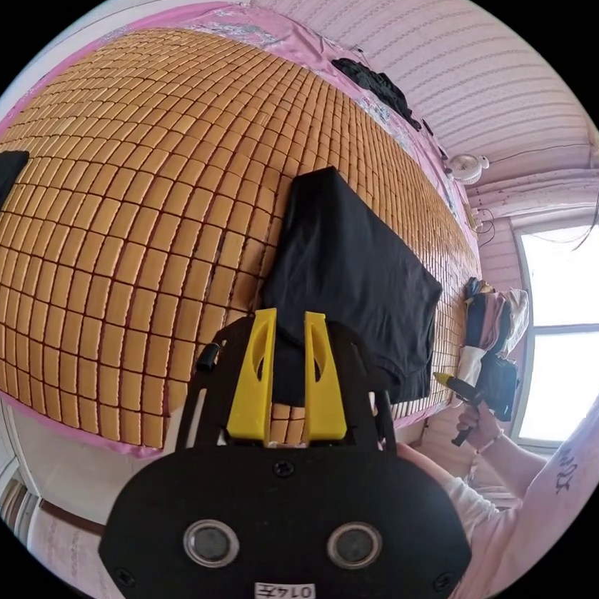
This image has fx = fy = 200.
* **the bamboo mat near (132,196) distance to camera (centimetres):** 15.8
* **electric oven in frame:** 0
